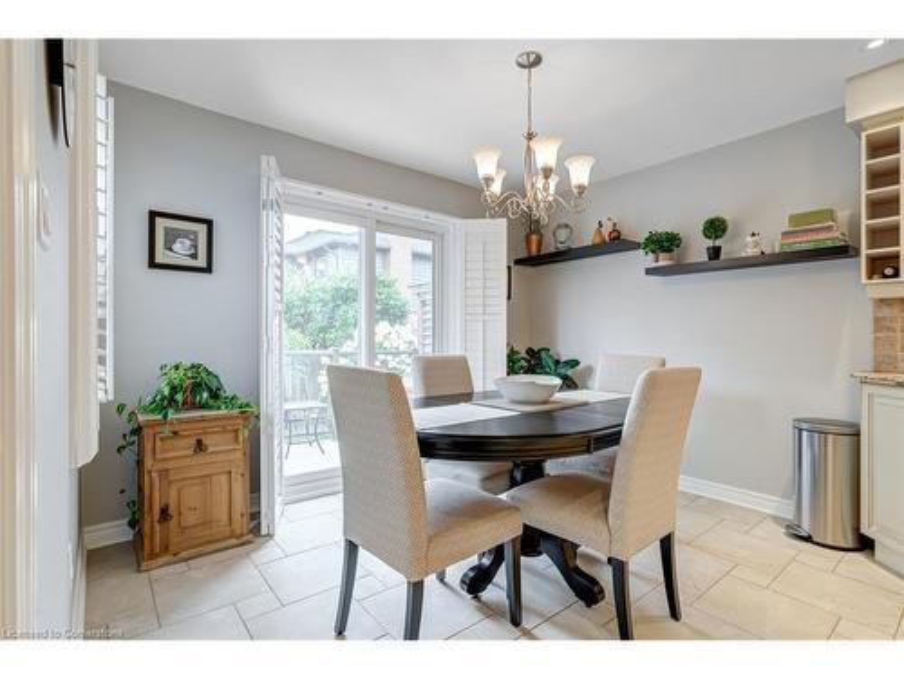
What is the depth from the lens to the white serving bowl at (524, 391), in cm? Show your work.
Opposite edges: (495, 386), (561, 386)
True span across the line of sight: about 32.5 cm
Apparent span = 561 - 495 = 66 px
Focal length: about 430 px
Depth = focal length * true span / apparent span = 430 * 32.5 / 66 = 211.7 cm
